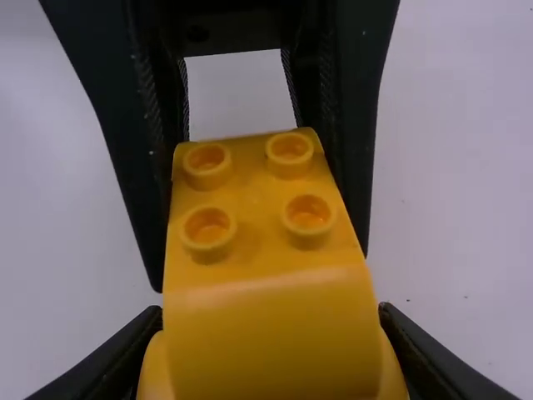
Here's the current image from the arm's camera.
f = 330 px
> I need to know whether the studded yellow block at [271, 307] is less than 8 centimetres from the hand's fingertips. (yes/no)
Yes.
